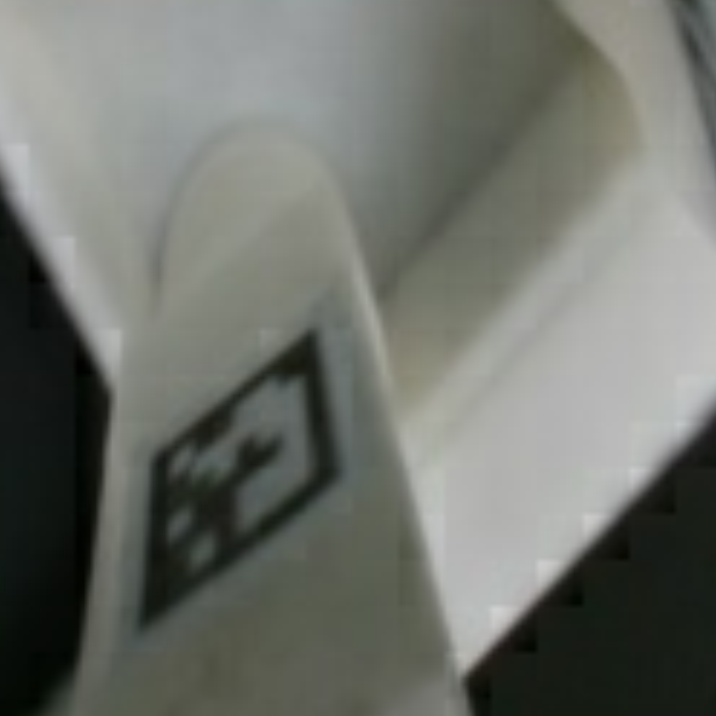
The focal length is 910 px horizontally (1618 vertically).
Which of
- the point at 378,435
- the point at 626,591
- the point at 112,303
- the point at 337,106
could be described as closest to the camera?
the point at 378,435

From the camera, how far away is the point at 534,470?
13.5 centimetres

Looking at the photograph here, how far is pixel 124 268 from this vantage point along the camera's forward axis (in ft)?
0.441

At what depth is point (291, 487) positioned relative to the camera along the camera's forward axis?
0.281 ft

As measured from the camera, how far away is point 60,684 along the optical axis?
0.161 metres

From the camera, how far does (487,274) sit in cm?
13.8

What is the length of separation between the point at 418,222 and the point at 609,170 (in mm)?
33

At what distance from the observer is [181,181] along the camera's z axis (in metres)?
0.146

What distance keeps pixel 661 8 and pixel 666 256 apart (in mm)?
29

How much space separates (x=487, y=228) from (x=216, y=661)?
0.080 metres

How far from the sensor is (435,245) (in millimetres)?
153

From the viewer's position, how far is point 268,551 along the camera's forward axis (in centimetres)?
8.2

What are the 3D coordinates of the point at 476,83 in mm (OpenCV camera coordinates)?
(19, -25, 150)

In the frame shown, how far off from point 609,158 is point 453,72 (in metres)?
0.027

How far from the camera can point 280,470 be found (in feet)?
0.290

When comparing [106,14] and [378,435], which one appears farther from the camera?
[106,14]

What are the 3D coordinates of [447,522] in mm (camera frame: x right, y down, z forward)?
(13, 13, 136)

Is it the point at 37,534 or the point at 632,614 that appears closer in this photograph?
the point at 37,534

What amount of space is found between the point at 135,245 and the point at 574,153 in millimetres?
68

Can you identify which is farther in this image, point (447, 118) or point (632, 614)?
point (632, 614)

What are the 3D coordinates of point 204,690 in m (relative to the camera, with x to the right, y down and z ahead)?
(-0.013, 0.015, 0.075)

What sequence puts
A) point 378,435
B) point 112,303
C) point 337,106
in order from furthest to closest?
1. point 337,106
2. point 112,303
3. point 378,435

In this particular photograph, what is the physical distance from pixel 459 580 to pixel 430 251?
0.032 meters
